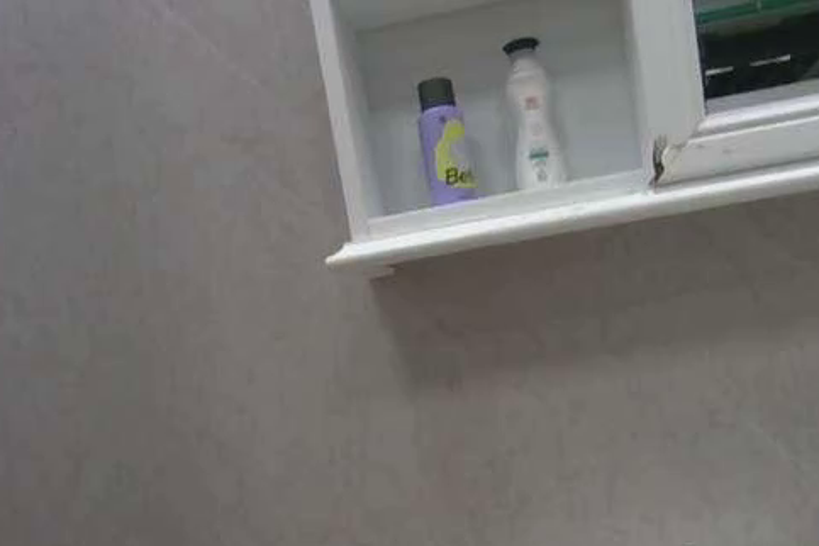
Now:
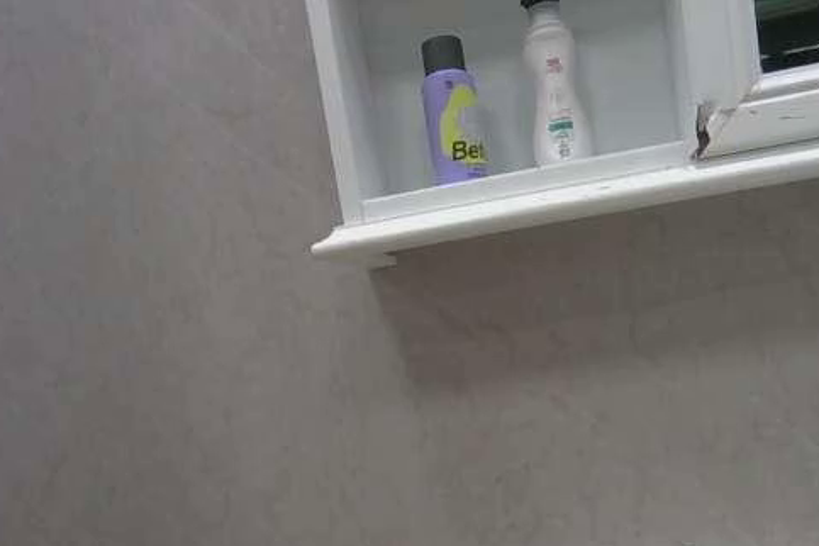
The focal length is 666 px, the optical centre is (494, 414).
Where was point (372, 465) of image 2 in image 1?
[373, 454]
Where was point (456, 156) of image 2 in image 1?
[449, 181]
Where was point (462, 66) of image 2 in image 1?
[452, 104]
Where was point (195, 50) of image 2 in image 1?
[212, 84]
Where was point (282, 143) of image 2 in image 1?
[290, 167]
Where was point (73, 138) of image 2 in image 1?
[98, 161]
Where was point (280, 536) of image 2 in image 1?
[289, 520]
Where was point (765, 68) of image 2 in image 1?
[713, 104]
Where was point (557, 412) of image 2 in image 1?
[537, 404]
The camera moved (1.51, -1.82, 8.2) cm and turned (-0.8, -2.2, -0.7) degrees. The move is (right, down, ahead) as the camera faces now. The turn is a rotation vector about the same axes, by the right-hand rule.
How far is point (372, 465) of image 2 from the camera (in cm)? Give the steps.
Match in image 1: (373, 454)
Lens distortion: small
Corrected for the turn = (373, 454) rotated by (0.8, 2.2, 0.7) degrees = (399, 443)
Parallax in x = 399 - 372 = 27 px
Pixels from centre = 399 - 494 = -95 px
Depth = (focal length * move right - pixels from centre * move ahead) / parallax = (666 * 1.51 - (-95) * 8.2) / 27 = (1005.66 - (-779)) / 27 = 1784.66 / 27 = 66.1 cm
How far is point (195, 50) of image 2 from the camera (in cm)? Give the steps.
Match in image 1: (212, 84)
Lens distortion: small
Corrected for the turn = (212, 84) rotated by (0.8, 2.2, 0.7) degrees = (244, 74)
Parallax in x = 244 - 195 = 49 px
Pixels from centre = 244 - 494 = -250 px
Depth = (focal length * move right - pixels from centre * move ahead) / parallax = (666 * 1.51 - (-250) * 8.2) / 49 = (1005.66 - (-2050)) / 49 = 3055.66 / 49 = 62.4 cm
